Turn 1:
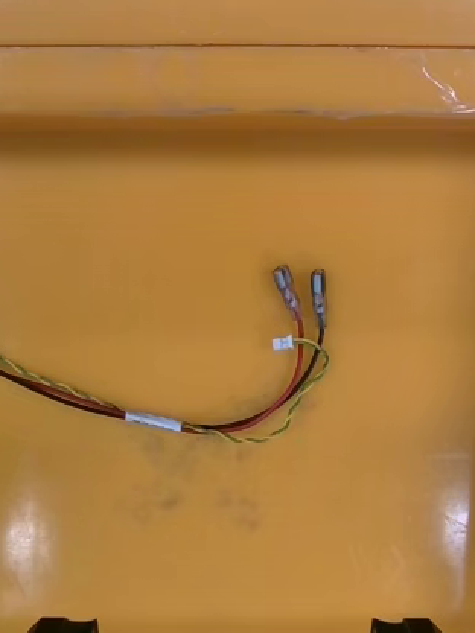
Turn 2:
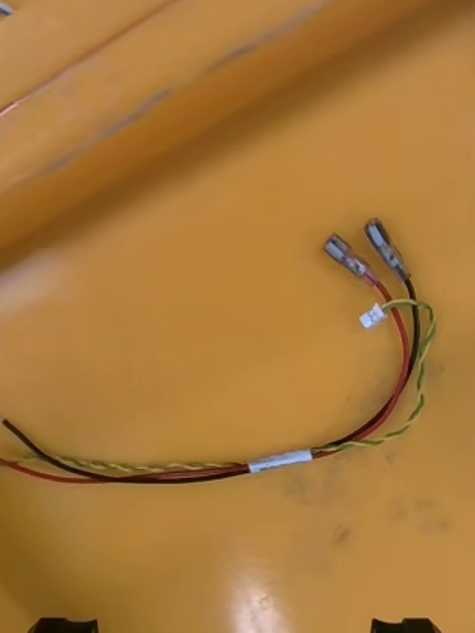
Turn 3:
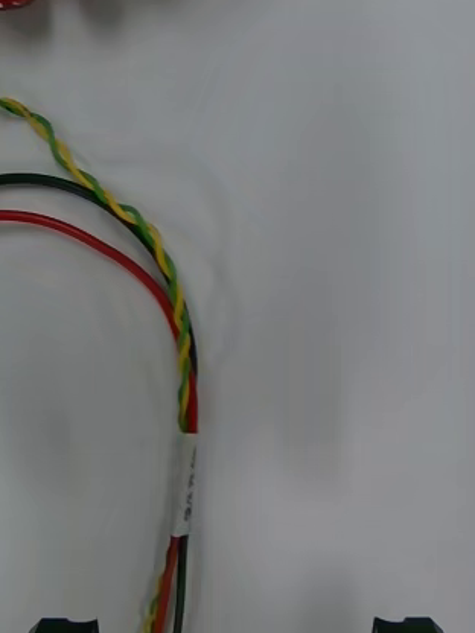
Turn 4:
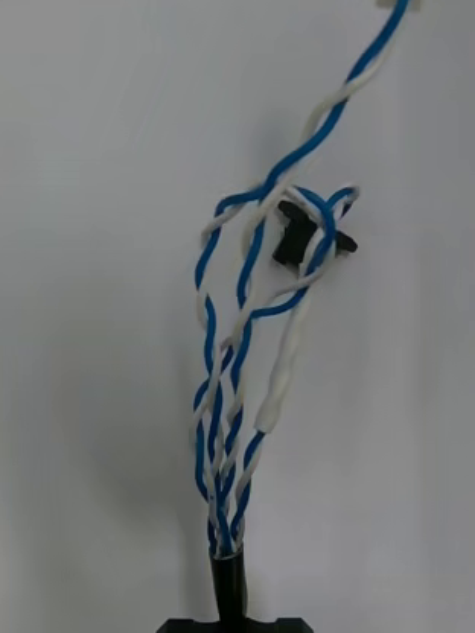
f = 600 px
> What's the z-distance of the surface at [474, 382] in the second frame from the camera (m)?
0.212 m
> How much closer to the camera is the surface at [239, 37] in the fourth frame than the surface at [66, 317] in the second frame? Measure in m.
0.112 m
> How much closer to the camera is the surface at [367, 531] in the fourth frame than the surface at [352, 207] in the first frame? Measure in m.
0.103 m
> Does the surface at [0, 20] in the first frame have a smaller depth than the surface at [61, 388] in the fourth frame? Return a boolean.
false
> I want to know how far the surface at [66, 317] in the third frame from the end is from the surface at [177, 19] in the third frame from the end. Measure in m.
0.116 m
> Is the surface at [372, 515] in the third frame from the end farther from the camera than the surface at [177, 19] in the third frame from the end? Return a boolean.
true
